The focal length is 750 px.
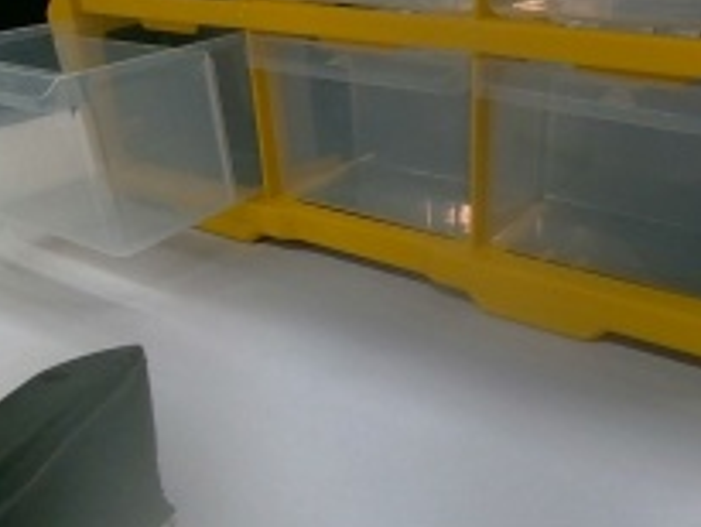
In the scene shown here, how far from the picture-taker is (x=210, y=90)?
1.149 ft

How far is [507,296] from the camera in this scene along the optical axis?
0.306 meters

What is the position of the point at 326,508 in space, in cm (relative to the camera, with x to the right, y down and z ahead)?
(-0.7, 7.4, 22.1)

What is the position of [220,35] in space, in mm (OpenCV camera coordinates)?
(-60, -108, 374)

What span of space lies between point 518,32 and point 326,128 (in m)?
0.114

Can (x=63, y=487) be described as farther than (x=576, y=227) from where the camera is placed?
No

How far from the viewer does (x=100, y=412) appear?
0.082m

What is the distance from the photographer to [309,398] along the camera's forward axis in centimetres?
27.2

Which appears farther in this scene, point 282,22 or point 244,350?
point 282,22

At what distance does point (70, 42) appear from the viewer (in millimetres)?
411

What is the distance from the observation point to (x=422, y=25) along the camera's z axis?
0.972 feet

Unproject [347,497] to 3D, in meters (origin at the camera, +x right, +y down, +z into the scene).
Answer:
(-0.001, 0.072, 0.224)

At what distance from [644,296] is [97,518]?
239 mm

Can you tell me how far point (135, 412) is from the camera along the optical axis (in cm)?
8.9

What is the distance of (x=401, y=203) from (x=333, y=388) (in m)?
0.105

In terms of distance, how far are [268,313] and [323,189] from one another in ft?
0.243

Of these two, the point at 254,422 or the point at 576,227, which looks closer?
the point at 254,422

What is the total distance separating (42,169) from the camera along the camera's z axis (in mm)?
342

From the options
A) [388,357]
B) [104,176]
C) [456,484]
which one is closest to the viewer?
[456,484]

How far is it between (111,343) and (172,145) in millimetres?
90

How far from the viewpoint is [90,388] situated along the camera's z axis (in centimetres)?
8.3

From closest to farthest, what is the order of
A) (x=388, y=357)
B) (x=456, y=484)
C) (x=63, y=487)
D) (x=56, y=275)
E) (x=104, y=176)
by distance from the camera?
(x=63, y=487)
(x=456, y=484)
(x=388, y=357)
(x=104, y=176)
(x=56, y=275)

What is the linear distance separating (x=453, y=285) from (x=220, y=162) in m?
0.127
